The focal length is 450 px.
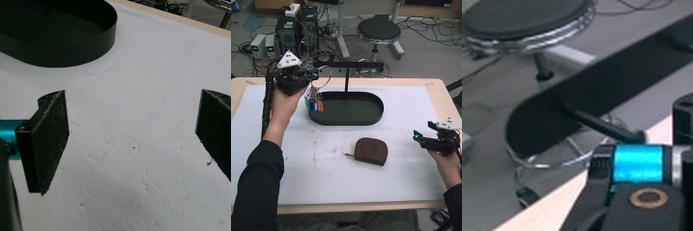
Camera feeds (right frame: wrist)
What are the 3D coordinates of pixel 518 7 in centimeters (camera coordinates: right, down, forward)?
(-12.9, -25.2, 110.4)

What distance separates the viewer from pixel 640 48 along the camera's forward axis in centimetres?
19.3

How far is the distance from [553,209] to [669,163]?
335 mm

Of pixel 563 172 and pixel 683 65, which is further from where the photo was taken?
pixel 563 172

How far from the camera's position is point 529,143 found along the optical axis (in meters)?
0.174

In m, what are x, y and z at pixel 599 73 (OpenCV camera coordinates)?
(0.009, -0.017, 0.183)

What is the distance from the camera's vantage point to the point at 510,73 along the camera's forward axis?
6.354ft

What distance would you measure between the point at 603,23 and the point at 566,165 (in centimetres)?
99.9

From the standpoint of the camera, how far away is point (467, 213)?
1.332 metres

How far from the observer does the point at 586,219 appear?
78mm

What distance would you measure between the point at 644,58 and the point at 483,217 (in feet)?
3.889

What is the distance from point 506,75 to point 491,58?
17.7 centimetres

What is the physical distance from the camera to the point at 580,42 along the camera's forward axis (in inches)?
80.94

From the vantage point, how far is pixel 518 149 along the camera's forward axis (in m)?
0.172

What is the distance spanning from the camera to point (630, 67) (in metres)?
0.192

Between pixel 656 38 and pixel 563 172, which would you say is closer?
pixel 656 38

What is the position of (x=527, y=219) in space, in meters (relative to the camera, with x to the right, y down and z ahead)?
(-0.042, 0.092, 0.411)

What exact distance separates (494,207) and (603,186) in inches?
50.56

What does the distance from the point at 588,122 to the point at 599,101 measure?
0.014 m

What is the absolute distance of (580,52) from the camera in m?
1.820
